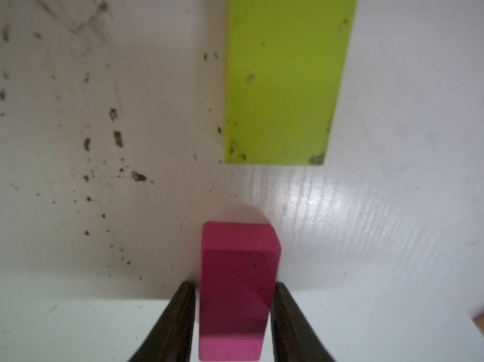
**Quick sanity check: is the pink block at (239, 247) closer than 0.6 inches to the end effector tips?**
no

